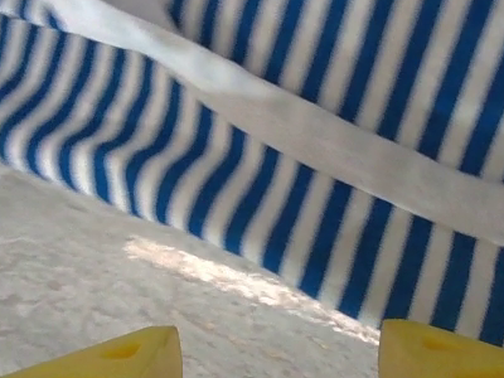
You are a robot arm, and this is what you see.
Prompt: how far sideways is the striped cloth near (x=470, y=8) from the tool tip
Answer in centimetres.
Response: right 4

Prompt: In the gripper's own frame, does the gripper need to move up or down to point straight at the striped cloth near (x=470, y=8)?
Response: up

